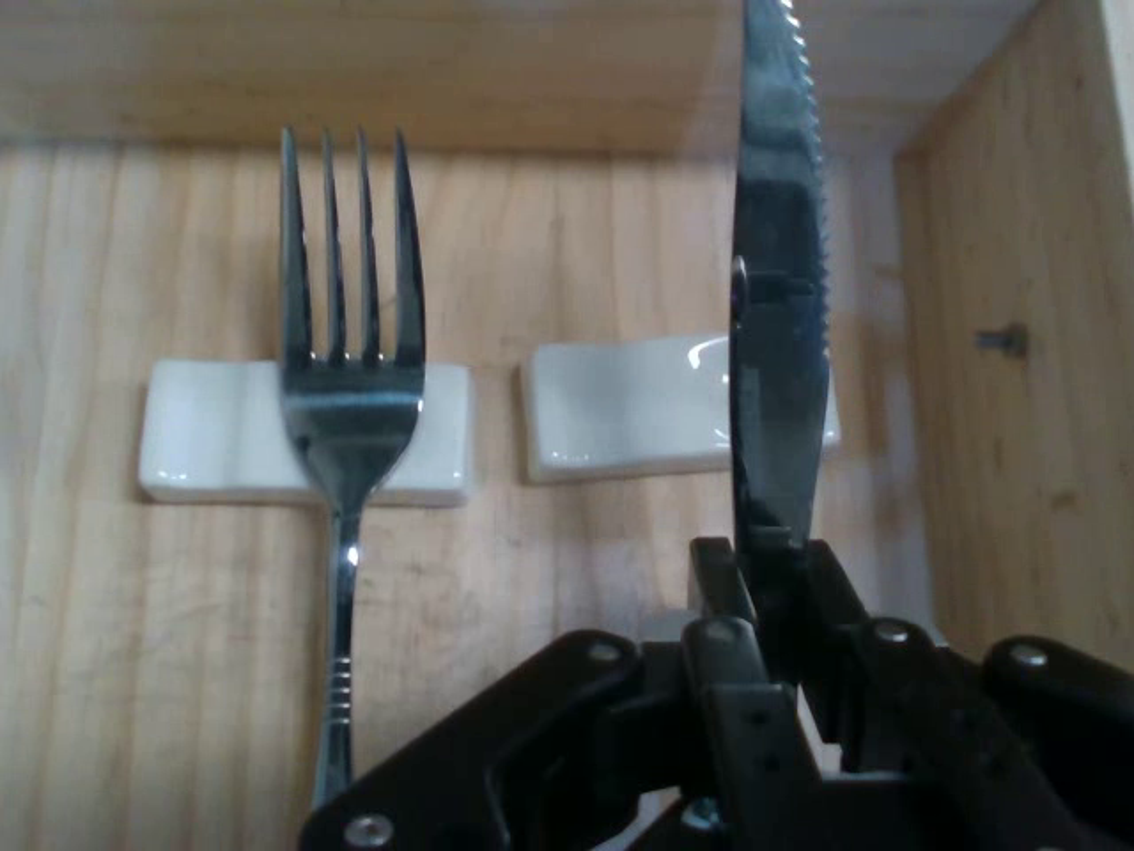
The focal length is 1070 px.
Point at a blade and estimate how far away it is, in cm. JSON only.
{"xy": [776, 341], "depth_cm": 17.4}
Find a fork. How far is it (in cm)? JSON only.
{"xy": [351, 408], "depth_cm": 24.8}
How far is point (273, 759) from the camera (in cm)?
24.8
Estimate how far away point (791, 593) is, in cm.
17.0
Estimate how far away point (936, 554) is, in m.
0.267
